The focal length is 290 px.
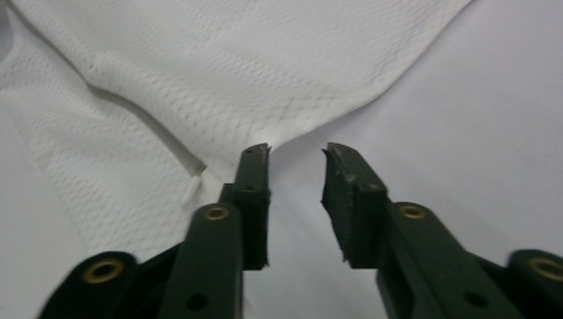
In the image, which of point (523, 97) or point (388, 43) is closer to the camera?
point (523, 97)

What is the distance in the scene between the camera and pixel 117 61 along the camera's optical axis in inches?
8.03

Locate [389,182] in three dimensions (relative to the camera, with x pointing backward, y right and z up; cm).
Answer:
(-15.2, 5.7, -1.2)

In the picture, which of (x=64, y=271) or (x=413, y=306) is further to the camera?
(x=64, y=271)

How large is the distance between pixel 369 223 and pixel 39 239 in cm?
20.0

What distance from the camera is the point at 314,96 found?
173mm

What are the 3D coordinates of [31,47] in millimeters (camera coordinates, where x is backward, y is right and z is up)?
(-279, -243, 109)

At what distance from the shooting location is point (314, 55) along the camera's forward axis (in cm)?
20.2

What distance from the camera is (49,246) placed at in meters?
0.17

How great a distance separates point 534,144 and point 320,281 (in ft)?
0.43

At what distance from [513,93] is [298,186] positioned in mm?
133

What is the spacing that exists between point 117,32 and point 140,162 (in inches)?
5.84

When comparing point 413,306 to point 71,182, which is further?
point 71,182

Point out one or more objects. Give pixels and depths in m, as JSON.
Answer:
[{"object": "fabric", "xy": [219, 73], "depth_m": 0.206}]

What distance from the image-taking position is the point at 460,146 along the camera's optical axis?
0.15 meters

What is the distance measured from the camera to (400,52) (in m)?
0.19

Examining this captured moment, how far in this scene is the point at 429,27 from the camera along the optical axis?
0.19m

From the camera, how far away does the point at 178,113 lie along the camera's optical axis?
16.5 centimetres
